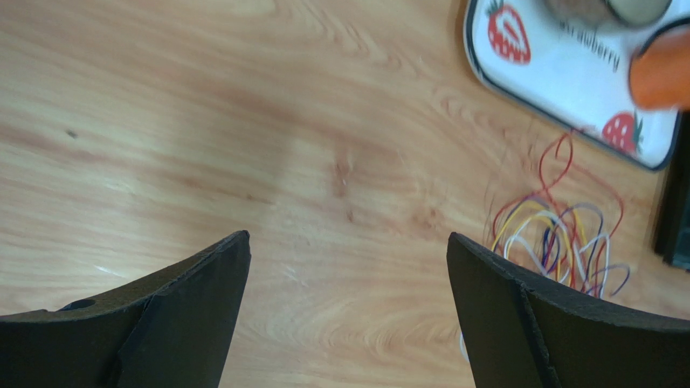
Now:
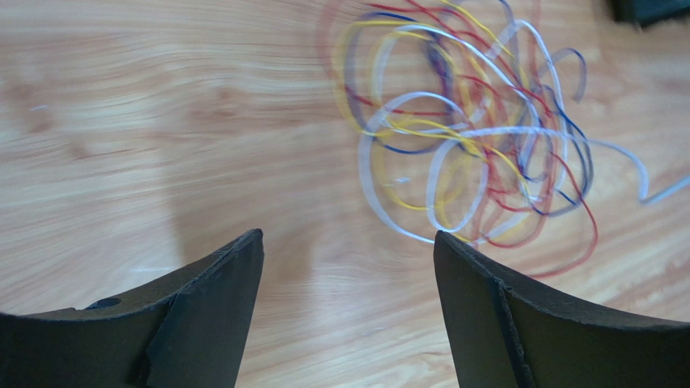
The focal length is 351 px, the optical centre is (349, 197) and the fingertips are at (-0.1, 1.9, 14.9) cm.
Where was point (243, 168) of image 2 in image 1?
[422, 263]
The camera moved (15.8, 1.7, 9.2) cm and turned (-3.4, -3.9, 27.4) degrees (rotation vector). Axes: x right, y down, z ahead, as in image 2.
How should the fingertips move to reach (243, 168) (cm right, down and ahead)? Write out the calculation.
Match in image 1: (422, 263)
Lens distortion: small
Without the rotation = (422, 263) rotated by (3.4, 3.9, -27.4) degrees = (464, 196)
Parallax in x = 464 - 243 = 221 px
Pixels from centre = 464 - 349 = 115 px
Depth = (focal length * move right - pixels from centre * move ahead) / parallax = (351 * 15.8 - 115 * 9.2) / 221 = (5545.8 - 1058) / 221 = 4487.8 / 221 = 20.3 cm
Right of the camera = (x - centre x) * depth / focal length = (243 - 349) * 20.3 / 351 = -6.1 cm
Down from the camera = (y - centre y) * depth / focal length = (168 - 197) * 20.3 / 351 = -1.7 cm
Offset = (right, down, depth) - fingertips = (-6.1, -1.7, 20.3) - (-0.1, 1.9, 14.9) = (-6.0, -3.6, 5.4) cm
Between the fingers? no
